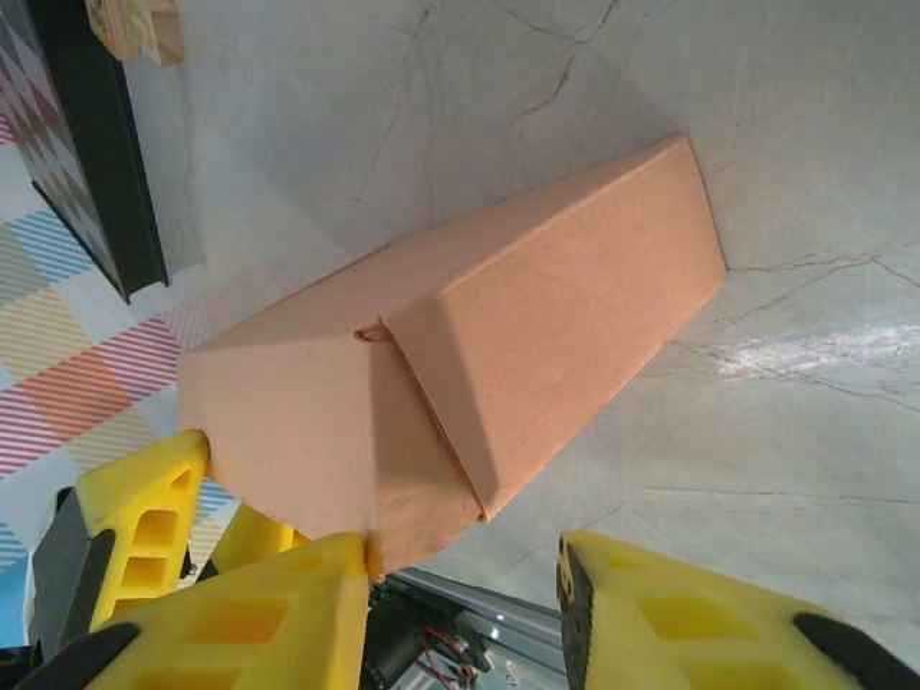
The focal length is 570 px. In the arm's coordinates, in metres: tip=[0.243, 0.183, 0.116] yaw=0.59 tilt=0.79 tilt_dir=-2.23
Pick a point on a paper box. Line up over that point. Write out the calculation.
Paper box: pixel (391, 401)
Where the gripper would land: (533, 490)
Offset right in the picture ≈ -0.018 m
Offset up in the picture ≈ 0.023 m
Picture right, in the arm's axes = (cos(yaw), sin(yaw)) = (cos(0.59), sin(0.59)) = (0.831, 0.556)
Picture up, in the arm's axes = (-sin(yaw), cos(yaw)) = (-0.556, 0.831)
Move = offset right × picture right + offset up × picture up = -0.018 × (0.831, 0.556) + 0.023 × (-0.556, 0.831) = (-0.028, 0.009) m
New position = tip + move = (0.243, 0.183) + (-0.028, 0.009) = (0.215, 0.192) m
Length of the move = √((-0.028)² + 0.009²) = 0.029 m
Lined up before the move (within 0.02 m)? 0.029 ≥ 0.02, so no
